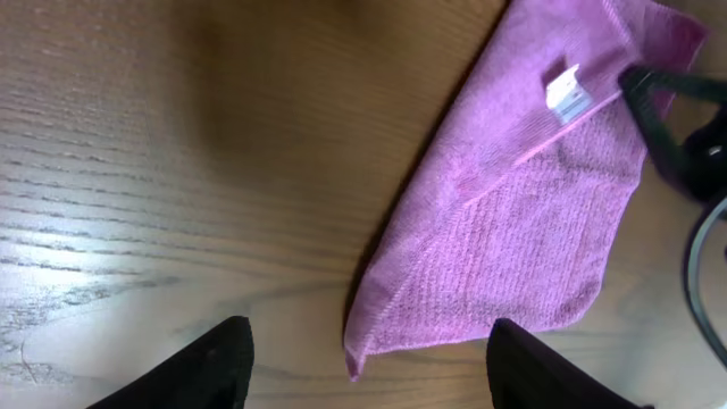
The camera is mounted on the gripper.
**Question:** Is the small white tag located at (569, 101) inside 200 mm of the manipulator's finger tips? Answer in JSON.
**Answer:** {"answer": false}

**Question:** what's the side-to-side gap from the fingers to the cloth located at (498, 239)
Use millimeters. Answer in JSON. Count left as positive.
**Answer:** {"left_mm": -102}

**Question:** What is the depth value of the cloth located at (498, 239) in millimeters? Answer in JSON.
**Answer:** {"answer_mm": 286}

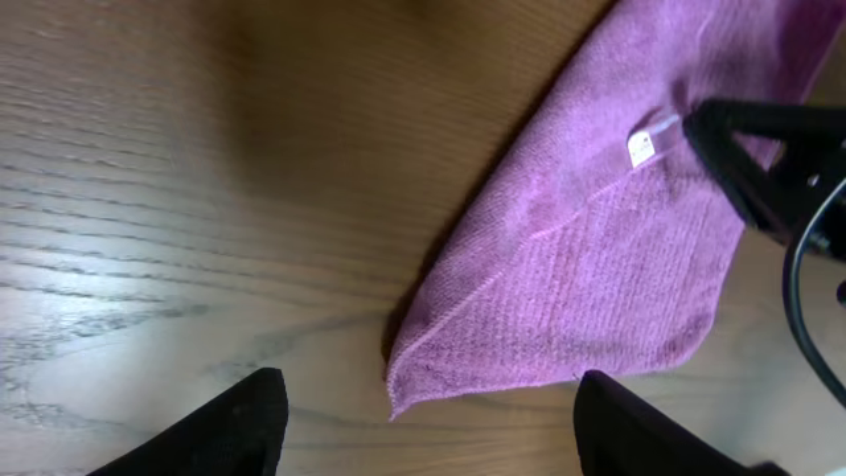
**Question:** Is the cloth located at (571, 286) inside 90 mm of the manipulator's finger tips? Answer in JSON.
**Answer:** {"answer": false}

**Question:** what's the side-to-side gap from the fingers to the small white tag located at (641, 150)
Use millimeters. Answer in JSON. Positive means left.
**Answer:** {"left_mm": -134}

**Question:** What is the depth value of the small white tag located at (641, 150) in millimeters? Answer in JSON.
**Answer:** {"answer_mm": 267}

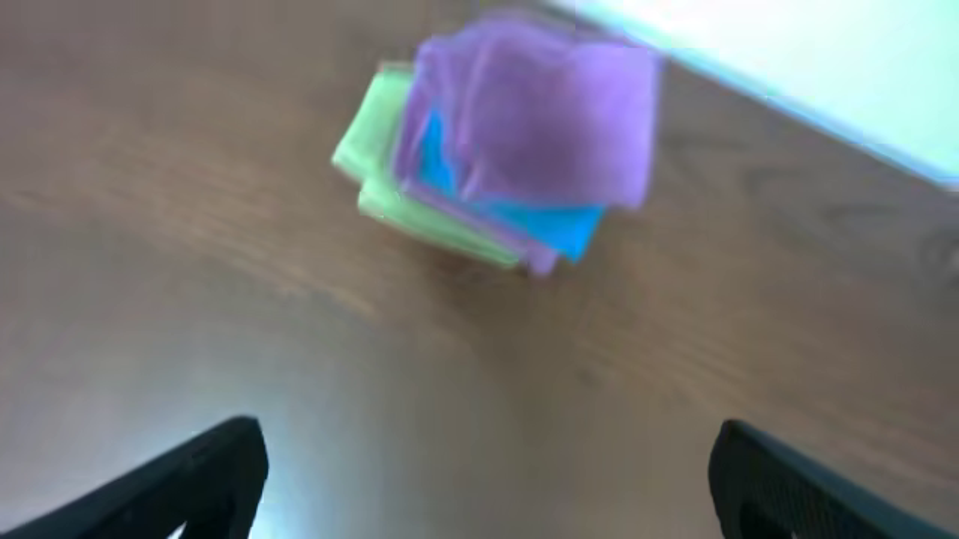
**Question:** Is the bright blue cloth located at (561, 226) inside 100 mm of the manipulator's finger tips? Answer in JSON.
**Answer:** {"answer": false}

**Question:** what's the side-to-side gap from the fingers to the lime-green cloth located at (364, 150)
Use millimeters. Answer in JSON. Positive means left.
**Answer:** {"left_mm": 86}

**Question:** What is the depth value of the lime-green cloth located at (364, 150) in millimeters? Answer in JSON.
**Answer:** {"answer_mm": 351}

